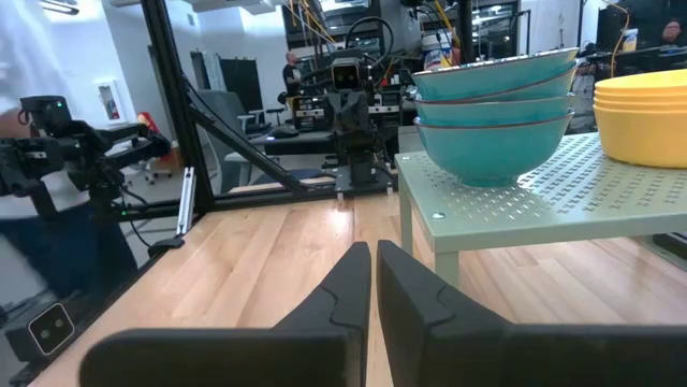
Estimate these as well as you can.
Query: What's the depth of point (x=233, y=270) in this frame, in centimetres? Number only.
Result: 52.1
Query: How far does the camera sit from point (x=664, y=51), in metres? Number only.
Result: 3.350
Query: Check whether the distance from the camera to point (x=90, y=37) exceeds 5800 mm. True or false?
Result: false
